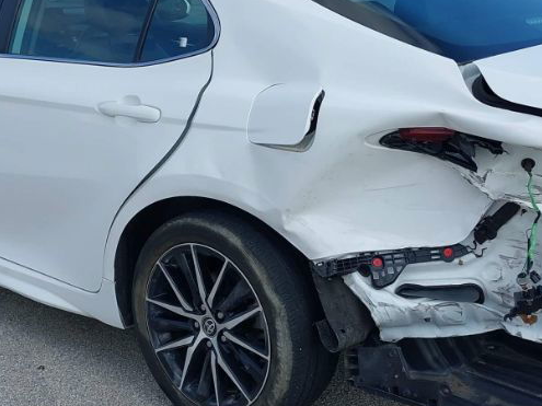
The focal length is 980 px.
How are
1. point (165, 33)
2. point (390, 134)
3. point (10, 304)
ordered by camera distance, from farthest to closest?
point (10, 304), point (165, 33), point (390, 134)

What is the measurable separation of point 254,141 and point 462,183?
63 cm

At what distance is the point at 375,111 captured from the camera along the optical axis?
2.71m

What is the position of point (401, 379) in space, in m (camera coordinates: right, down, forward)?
(0.38, 0.51, 2.86)

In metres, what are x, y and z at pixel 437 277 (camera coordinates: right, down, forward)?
(0.46, 0.21, 2.75)

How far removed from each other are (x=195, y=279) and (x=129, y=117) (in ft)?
1.88

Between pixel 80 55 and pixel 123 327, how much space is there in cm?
99

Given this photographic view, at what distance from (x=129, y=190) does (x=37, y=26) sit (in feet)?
2.82

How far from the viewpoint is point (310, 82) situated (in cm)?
287

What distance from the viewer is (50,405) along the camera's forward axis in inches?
138

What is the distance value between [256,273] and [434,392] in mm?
628

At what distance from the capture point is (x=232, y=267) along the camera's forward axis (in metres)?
3.09

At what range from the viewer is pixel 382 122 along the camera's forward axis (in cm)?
270

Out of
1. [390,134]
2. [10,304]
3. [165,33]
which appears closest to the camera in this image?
[390,134]

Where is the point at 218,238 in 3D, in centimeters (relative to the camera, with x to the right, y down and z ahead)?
(-16, 11, 304)

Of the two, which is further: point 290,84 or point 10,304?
point 10,304

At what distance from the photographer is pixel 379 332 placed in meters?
2.90

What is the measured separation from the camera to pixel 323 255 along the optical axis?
282 cm

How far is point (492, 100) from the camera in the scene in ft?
8.58

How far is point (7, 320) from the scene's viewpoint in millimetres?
4248

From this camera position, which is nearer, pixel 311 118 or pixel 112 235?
pixel 311 118

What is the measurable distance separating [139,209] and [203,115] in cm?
43

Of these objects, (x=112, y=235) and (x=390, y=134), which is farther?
(x=112, y=235)
